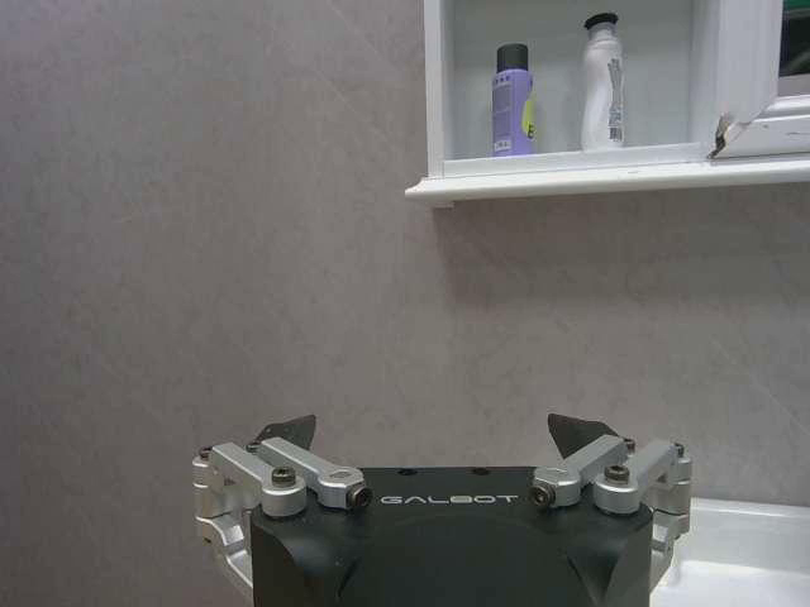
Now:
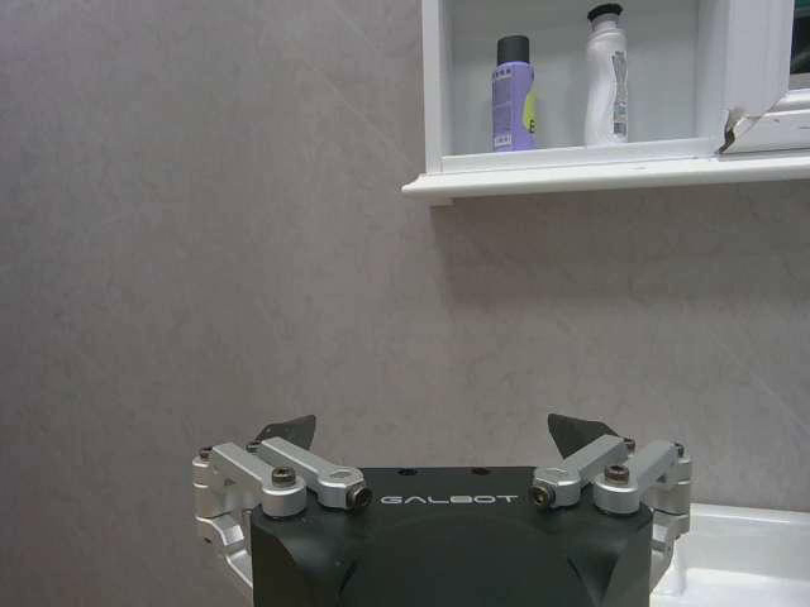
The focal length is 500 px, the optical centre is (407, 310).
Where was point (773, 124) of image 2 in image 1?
[763, 130]
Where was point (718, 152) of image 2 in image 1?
[709, 157]
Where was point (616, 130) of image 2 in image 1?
[613, 135]
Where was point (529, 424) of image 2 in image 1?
[530, 423]
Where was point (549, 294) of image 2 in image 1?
[549, 294]
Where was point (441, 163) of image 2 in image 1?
[442, 167]
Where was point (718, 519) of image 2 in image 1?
[713, 514]
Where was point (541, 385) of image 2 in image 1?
[540, 383]
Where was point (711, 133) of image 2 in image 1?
[704, 139]
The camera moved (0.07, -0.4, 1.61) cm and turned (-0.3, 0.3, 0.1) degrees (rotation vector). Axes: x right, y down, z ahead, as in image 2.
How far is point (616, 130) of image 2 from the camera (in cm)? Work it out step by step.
Same point in image 1: (613, 135)
Lens distortion: small
Without the rotation = (613, 135) rotated by (0.3, -0.3, -0.1) degrees = (610, 132)
Shift in x = 610 − 616 = -6 px, too small to triangulate
Estimated depth ≈ 43.3 cm
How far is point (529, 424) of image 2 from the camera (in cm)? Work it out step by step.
Same point in image 1: (530, 423)
Lens distortion: small
Without the rotation = (530, 423) rotated by (0.3, -0.3, -0.1) degrees = (527, 420)
Shift in y = 420 − 424 = -4 px, too small to triangulate
Estimated depth ≈ 63.0 cm
